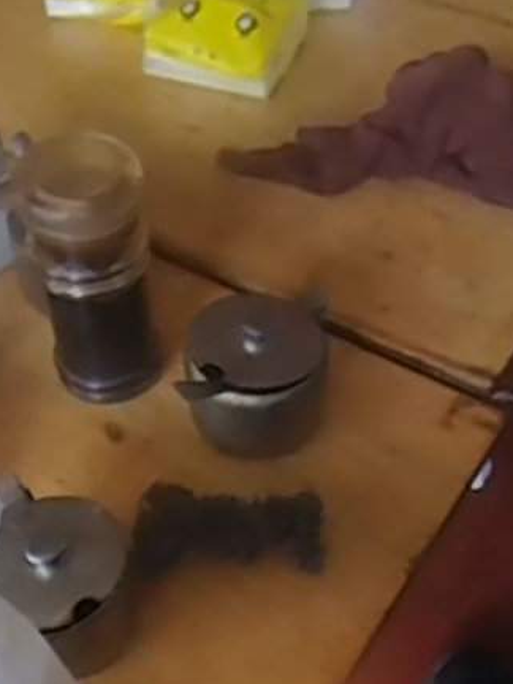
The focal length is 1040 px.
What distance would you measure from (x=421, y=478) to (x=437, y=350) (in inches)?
3.46

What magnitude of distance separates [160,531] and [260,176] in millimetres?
289

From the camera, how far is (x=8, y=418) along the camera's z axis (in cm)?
57.3

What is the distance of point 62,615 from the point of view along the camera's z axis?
43.4 cm

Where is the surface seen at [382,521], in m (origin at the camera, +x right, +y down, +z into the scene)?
(0.065, 0.092, 0.529)

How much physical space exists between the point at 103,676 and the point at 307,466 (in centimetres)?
15.6

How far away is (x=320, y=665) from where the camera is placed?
48.1 centimetres

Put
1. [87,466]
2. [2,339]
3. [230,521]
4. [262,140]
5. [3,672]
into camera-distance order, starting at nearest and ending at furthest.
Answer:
[3,672] → [230,521] → [87,466] → [2,339] → [262,140]

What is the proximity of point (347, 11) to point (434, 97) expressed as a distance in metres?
0.202

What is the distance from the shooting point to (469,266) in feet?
2.123

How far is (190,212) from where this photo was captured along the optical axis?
0.689 metres

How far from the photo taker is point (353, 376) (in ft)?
1.946

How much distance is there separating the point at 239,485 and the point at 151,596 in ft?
0.285

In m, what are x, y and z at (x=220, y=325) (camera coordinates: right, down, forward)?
(-0.018, -0.008, 0.529)

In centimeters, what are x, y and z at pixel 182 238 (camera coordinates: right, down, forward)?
(-4.7, -6.5, 67.8)

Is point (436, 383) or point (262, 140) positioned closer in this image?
point (436, 383)

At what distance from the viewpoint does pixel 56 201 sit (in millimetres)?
496

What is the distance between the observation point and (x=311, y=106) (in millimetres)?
769

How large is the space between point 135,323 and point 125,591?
0.152 meters

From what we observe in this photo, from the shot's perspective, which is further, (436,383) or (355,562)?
(436,383)

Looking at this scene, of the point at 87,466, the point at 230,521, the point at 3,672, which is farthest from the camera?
the point at 87,466

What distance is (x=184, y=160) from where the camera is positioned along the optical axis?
0.720 m

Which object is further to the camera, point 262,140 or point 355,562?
point 262,140
